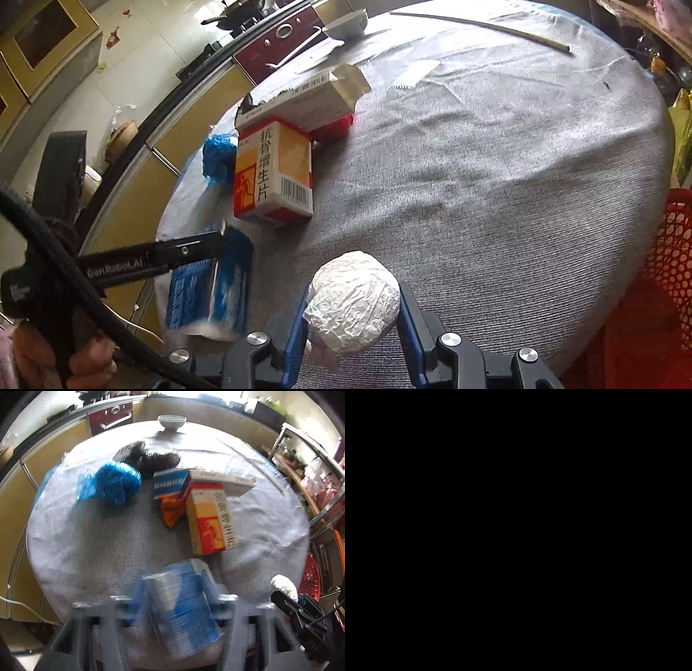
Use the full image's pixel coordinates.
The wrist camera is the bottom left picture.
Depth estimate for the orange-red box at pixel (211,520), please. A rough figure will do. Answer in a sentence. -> The camera sees the orange-red box at pixel (211,520) at a depth of 14 centimeters.
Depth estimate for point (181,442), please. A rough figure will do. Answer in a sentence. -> The camera sees point (181,442) at a depth of 35 centimeters.
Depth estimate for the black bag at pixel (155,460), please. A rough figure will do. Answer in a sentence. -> The camera sees the black bag at pixel (155,460) at a depth of 21 centimeters.
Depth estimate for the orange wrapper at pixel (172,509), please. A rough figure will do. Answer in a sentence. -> The camera sees the orange wrapper at pixel (172,509) at a depth of 19 centimeters.
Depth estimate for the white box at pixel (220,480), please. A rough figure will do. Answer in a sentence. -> The camera sees the white box at pixel (220,480) at a depth of 14 centimeters.
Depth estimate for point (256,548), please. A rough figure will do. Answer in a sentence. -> The camera sees point (256,548) at a depth of 19 centimeters.
